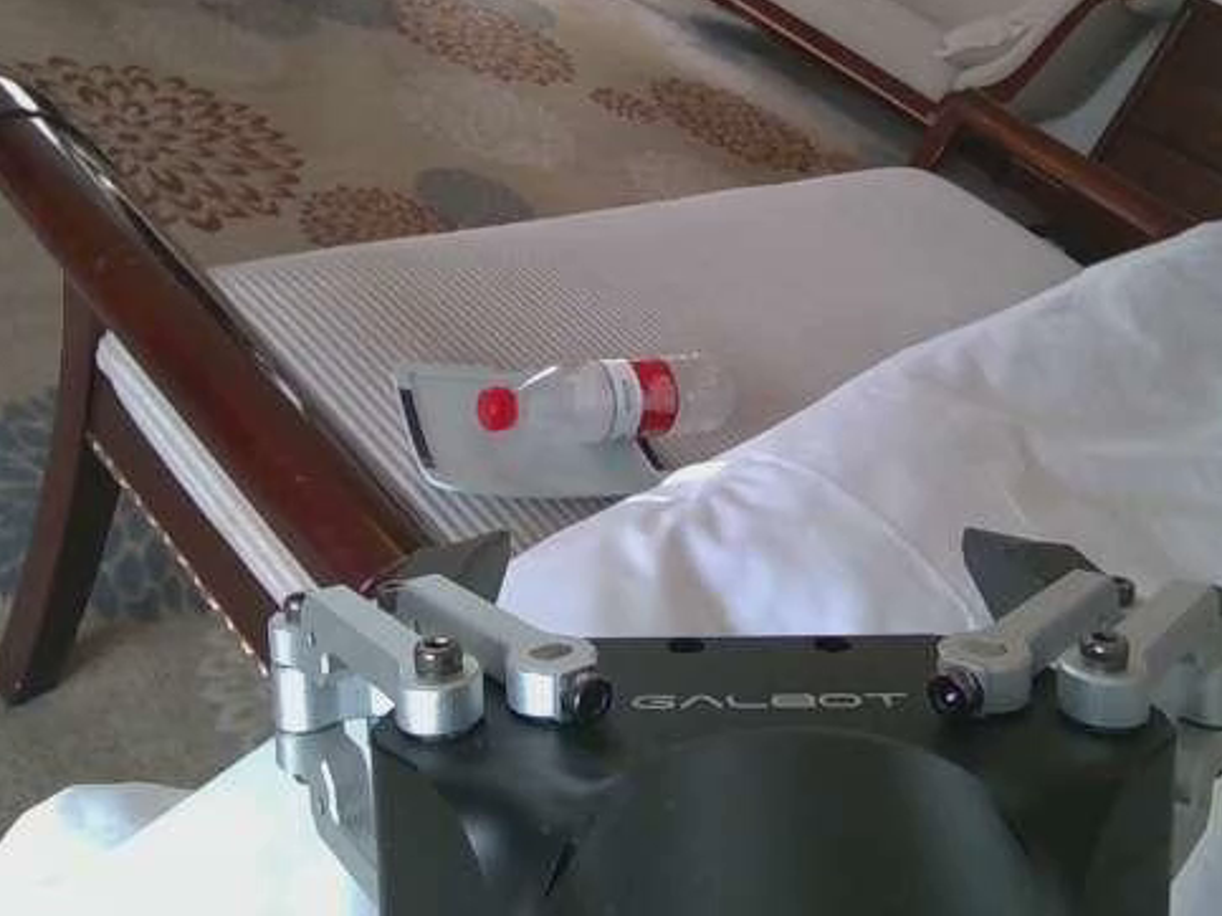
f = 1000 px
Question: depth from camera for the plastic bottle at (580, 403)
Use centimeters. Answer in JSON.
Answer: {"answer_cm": 74.0}

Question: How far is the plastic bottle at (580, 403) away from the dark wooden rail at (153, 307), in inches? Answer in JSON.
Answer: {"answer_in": 12.2}

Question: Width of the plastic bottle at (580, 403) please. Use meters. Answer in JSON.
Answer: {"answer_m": 0.059}

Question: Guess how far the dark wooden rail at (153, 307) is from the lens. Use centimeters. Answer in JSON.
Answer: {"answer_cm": 51.0}

